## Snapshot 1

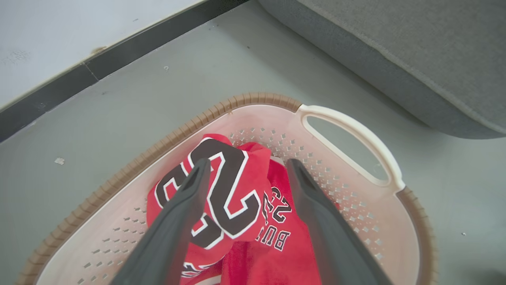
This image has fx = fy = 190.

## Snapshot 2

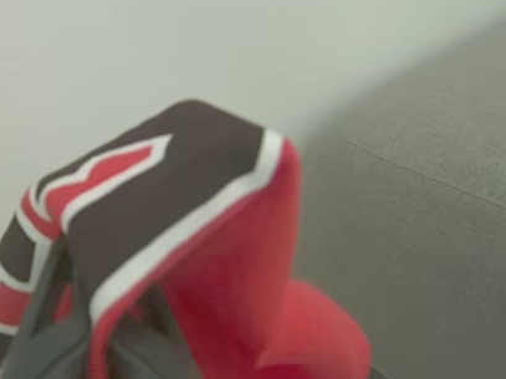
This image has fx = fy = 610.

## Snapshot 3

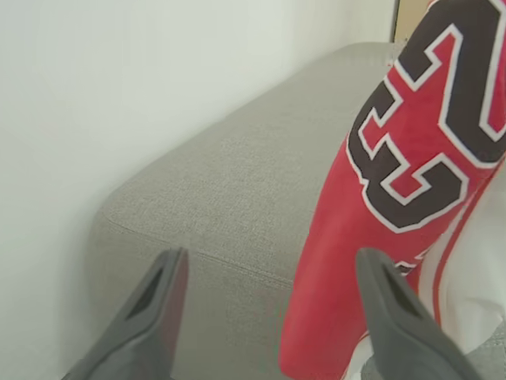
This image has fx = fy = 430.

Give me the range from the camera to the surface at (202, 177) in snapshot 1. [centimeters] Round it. About 9 centimeters.
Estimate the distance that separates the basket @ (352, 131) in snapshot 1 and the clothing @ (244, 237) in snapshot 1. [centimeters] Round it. About 13 centimeters.
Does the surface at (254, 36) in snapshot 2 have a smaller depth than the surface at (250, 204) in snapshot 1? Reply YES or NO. NO.
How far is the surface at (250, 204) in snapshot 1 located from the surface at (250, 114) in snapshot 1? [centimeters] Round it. About 10 centimeters.
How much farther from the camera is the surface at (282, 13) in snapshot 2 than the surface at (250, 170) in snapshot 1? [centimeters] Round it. 45 centimeters.
